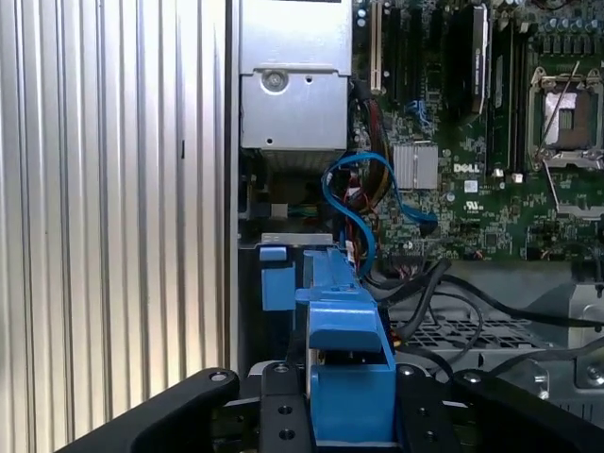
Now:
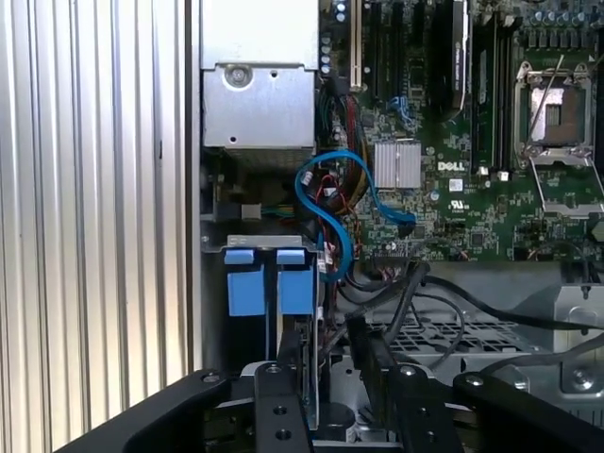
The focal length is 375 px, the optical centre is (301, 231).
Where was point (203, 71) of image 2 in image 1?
[242, 75]
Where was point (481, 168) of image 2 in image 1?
[496, 170]
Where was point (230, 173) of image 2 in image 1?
[261, 173]
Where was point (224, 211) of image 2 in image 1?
[255, 210]
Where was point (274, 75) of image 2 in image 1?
[309, 80]
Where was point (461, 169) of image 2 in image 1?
[476, 171]
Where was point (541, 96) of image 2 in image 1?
[555, 101]
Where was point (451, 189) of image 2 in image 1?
[466, 190]
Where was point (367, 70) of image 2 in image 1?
[386, 74]
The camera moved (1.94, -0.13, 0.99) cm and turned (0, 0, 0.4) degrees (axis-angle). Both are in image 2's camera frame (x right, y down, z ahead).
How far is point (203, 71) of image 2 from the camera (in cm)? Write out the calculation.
Same point in image 1: (242, 75)
Lens distortion: small
With the camera's turn undone = (242, 75) rotated by (0, 0, -0.4) degrees = (241, 75)
Disparity in x = 241 - 203 = 38 px
Pixels from centre = 241 - 301 = -60 px
Depth = (focal length * move right - pixels from centre * move ahead) / disparity = (375 * 1.94 - (-60) * 0.99) / 38 = (727.5 - (-59.4)) / 38 = 786.9 / 38 = 20.7 cm
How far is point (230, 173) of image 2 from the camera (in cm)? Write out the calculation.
Same point in image 1: (261, 173)
Lens distortion: small
With the camera's turn undone = (261, 173) rotated by (0, 0, -0.4) degrees = (261, 173)
Disparity in x = 261 - 230 = 31 px
Pixels from centre = 261 - 301 = -40 px
Depth = (focal length * move right - pixels from centre * move ahead) / disparity = (375 * 1.94 - (-40) * 0.99) / 31 = (727.5 - (-39.6)) / 31 = 767.1 / 31 = 24.7 cm
